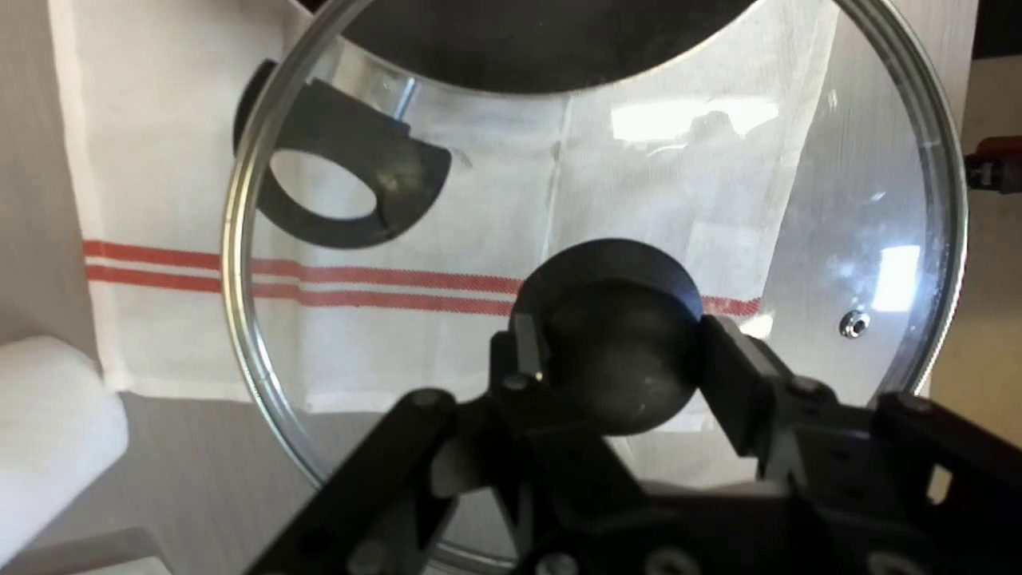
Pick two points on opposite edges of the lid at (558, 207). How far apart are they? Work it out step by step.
Actual span ≈ 24.2 cm
Edges: (224, 256), (958, 150)
Span in the image = √((958 − 224)² + (256 − 150)²) = 742 px
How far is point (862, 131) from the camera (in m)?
0.329
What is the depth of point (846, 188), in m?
0.337
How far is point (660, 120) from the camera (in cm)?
32.5
